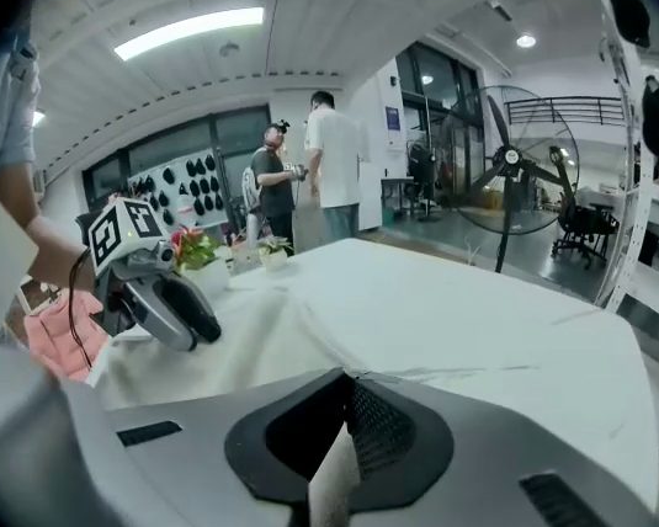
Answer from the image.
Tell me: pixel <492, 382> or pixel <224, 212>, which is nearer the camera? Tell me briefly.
Comparing pixel <492, 382> and pixel <224, 212>, the smaller distance from the camera belongs to pixel <492, 382>.
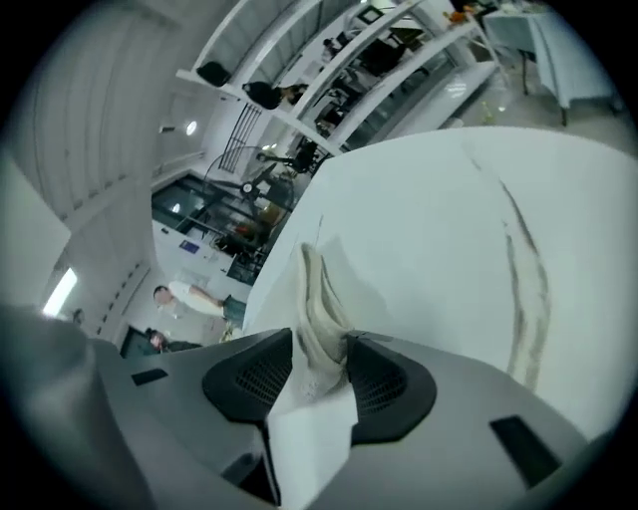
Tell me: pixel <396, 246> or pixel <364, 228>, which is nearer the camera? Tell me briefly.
Comparing pixel <396, 246> and pixel <364, 228>, the smaller distance from the camera belongs to pixel <396, 246>.
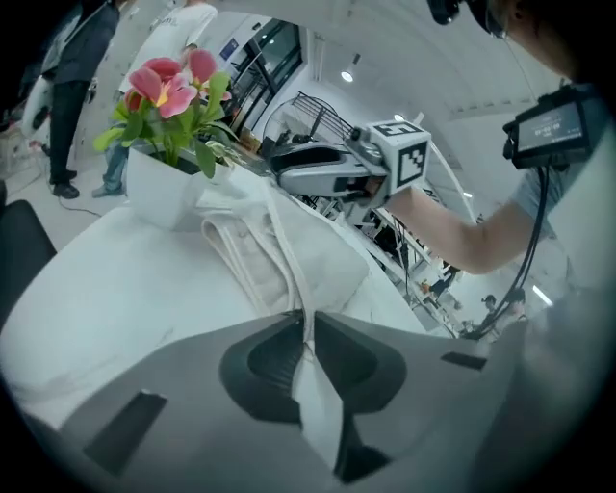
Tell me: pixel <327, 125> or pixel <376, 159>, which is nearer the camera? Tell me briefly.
Comparing pixel <327, 125> and pixel <376, 159>, the smaller distance from the camera belongs to pixel <376, 159>.
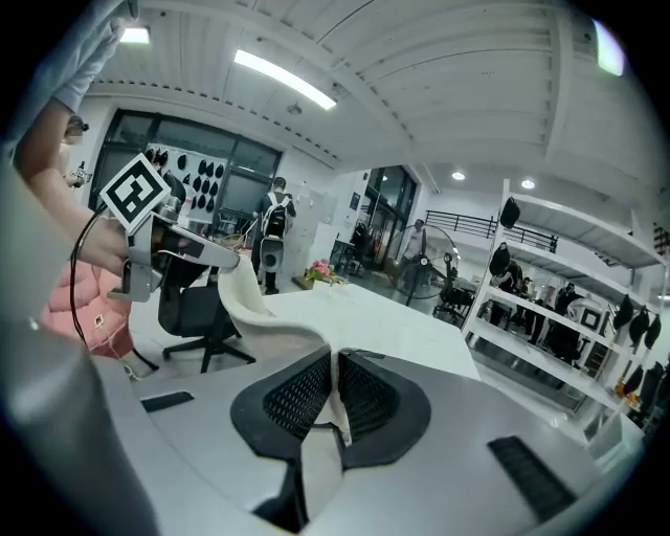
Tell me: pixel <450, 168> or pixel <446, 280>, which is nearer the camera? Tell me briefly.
Comparing pixel <450, 168> and pixel <446, 280>, the smaller distance from the camera belongs to pixel <446, 280>.
